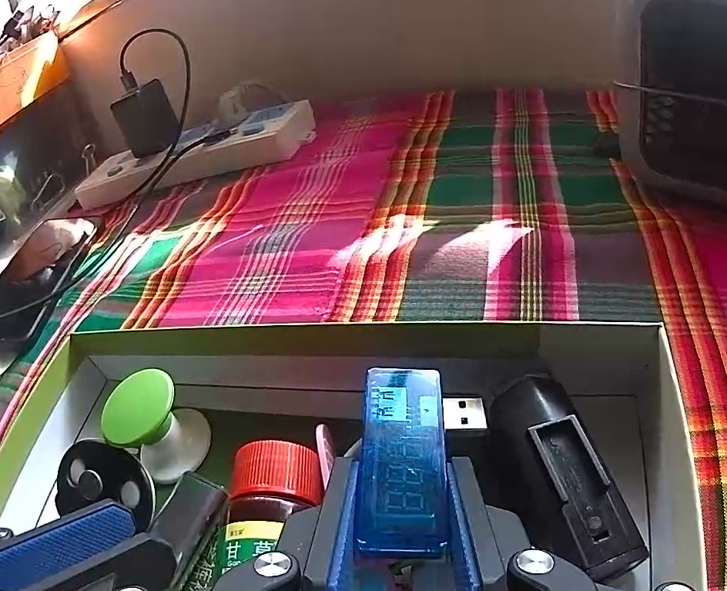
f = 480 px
Out of the blue translucent USB meter near <403, 453> and the point at <483, 235>, the one further from the camera is the point at <483, 235>.
Relative to the camera, the point at <665, 22> sits at a depth of 6.5in.
Looking through the camera, the point at <81, 502> is about 5.5in away.
Taking depth into account, the blue translucent USB meter near <403, 453> and the point at <81, 502> are 4.8in apart.
